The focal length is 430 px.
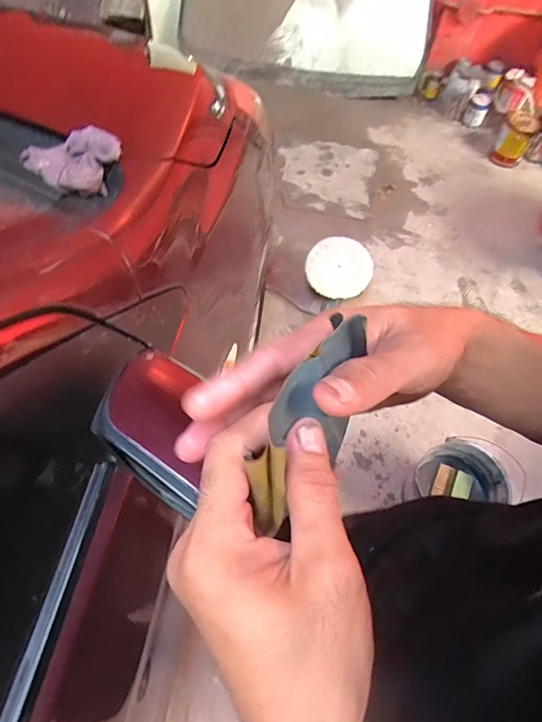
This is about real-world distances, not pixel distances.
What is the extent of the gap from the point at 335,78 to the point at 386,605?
250.3 cm

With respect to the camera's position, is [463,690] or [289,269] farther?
[289,269]

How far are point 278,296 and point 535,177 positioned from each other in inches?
50.03

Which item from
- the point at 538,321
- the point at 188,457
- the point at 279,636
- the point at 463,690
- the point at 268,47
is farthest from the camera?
the point at 268,47

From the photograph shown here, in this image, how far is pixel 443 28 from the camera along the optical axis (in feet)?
6.24

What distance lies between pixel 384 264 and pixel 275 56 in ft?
4.00

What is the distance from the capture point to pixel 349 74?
225.3cm

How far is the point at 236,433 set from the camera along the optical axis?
0.639 feet

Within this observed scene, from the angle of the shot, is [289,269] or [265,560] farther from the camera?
[289,269]

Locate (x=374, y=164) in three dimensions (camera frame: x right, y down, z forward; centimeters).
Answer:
(51.8, -98.0, 216.5)

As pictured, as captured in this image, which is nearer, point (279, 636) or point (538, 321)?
point (279, 636)

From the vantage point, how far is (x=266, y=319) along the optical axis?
1707mm

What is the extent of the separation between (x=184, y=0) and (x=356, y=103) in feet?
3.14

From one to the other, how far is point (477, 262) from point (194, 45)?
1.75 m

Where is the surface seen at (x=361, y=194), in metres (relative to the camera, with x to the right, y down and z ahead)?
(0.436, -0.802, 2.094)

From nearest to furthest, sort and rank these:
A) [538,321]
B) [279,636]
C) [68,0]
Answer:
1. [279,636]
2. [538,321]
3. [68,0]

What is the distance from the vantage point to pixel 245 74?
228.0cm

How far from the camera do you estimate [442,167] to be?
7.277 ft

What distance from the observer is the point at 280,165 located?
2.08 metres

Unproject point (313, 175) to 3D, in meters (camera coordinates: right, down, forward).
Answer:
(0.203, -0.896, 2.096)

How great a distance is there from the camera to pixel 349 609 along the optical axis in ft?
0.58

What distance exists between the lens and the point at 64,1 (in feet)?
6.33

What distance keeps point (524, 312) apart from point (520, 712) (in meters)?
1.74
